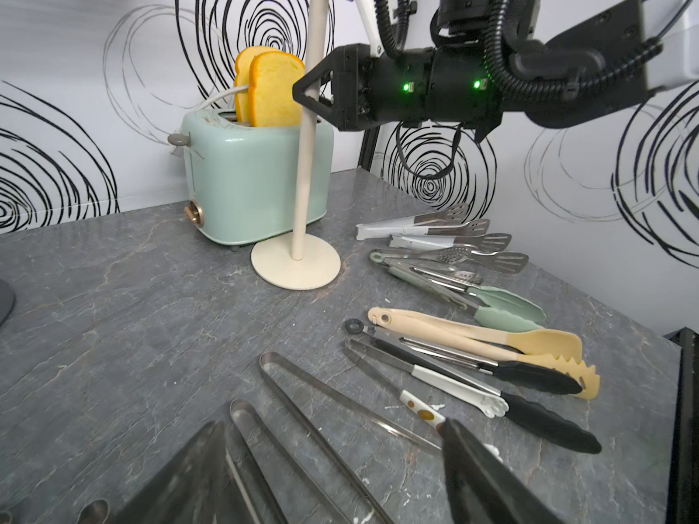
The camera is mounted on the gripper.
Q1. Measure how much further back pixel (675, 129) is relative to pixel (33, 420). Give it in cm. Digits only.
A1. 24

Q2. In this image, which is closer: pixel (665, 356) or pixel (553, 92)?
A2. pixel (553, 92)

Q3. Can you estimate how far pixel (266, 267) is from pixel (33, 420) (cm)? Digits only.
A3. 27

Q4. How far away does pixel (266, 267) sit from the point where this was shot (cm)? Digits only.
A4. 42

